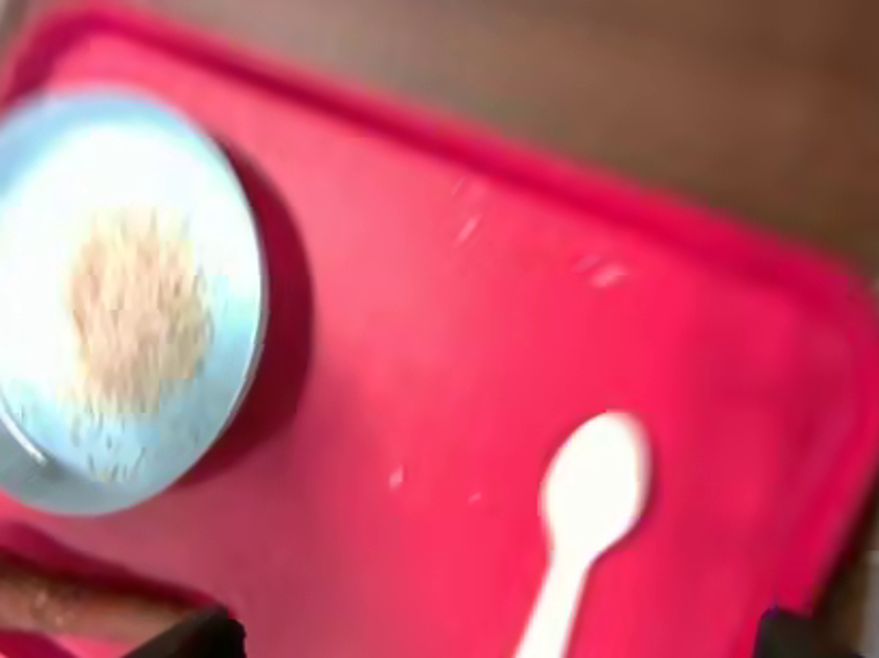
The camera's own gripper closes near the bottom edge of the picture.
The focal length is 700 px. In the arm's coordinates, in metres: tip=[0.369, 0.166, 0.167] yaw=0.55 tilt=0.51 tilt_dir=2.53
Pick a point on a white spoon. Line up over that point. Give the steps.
White spoon: pixel (596, 482)
Where the gripper would land: (596, 496)
Error right in the picture ≈ 0.000 m
Error up in the picture ≈ 0.005 m
Picture right, in the arm's axes = (cos(yaw), sin(yaw)) = (cos(0.55), sin(0.55)) = (0.853, 0.523)
Picture up, in the arm's axes = (-sin(yaw), cos(yaw)) = (-0.523, 0.853)
Move = error right × picture right + error up × picture up = 0.000 × (0.853, 0.523) + 0.005 × (-0.523, 0.853) = (-0.003, 0.004) m
Goal = tip + move = (0.369, 0.166) + (-0.003, 0.004) = (0.366, 0.170) m
Length of the move = √((-0.003)² + 0.004²) = 0.005 m
Lined up before the move (within 0.02 m)? 0.005 < 0.02, so yes
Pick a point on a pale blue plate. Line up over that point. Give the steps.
Pale blue plate: pixel (99, 149)
Where the gripper would land: (596, 496)
Error right in the picture ≈ -0.225 m
Error up in the picture ≈ 0.150 m
Picture right, in the arm's axes = (cos(yaw), sin(yaw)) = (cos(0.55), sin(0.55)) = (0.853, 0.523)
Picture up, in the arm's axes = (-sin(yaw), cos(yaw)) = (-0.523, 0.853)
Move = error right × picture right + error up × picture up = -0.225 × (0.853, 0.523) + 0.150 × (-0.523, 0.853) = (-0.270, 0.010) m
Goal = tip + move = (0.369, 0.166) + (-0.270, 0.010) = (0.099, 0.176) m
Length of the move = √((-0.270)² + 0.010²) = 0.270 m
Lined up before the move (within 0.02 m)? 0.270 ≥ 0.02, so no
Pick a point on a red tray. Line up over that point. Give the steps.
Red tray: pixel (510, 297)
Where the gripper would land: (596, 496)
Error right in the picture ≈ -0.034 m
Error up in the picture ≈ 0.076 m
Picture right, in the arm's axes = (cos(yaw), sin(yaw)) = (cos(0.55), sin(0.55)) = (0.853, 0.523)
Picture up, in the arm's axes = (-sin(yaw), cos(yaw)) = (-0.523, 0.853)
Move = error right × picture right + error up × picture up = -0.034 × (0.853, 0.523) + 0.076 × (-0.523, 0.853) = (-0.069, 0.047) m
Goal = tip + move = (0.369, 0.166) + (-0.069, 0.047) = (0.300, 0.213) m
Length of the move = √((-0.069)² + 0.047²) = 0.083 m
Lined up before the move (within 0.02 m)? 0.083 ≥ 0.02, so no
